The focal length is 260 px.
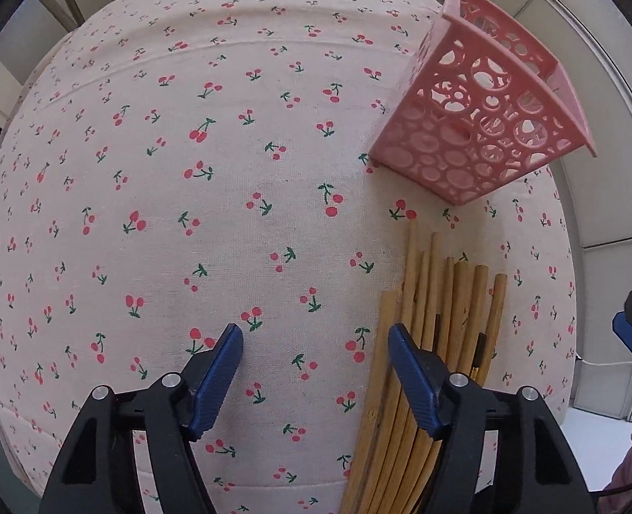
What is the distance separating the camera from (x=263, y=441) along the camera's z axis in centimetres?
11.6

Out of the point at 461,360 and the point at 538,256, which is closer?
the point at 461,360

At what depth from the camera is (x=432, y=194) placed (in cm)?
14.6

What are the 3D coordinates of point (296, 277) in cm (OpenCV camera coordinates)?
(-1.0, 1.0, 13.0)

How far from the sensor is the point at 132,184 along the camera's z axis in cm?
12.4

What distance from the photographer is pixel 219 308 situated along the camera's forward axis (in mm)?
123

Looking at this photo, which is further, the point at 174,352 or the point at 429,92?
the point at 174,352

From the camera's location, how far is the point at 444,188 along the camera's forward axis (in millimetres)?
132

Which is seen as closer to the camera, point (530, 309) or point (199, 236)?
point (199, 236)

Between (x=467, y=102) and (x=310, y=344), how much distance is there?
0.128 meters

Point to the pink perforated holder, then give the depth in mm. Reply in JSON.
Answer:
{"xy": [480, 124], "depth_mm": 79}

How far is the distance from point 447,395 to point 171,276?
5.25 inches

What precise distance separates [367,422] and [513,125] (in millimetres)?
157

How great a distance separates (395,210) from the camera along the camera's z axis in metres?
0.142

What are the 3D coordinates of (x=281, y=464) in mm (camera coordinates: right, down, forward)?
(-20, 117, 114)

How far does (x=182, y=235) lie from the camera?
0.125 metres

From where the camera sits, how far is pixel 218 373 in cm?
8.6

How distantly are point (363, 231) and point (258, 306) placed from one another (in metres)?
0.067

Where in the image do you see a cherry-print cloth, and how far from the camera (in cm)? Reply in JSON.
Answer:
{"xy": [156, 223], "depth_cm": 12.4}
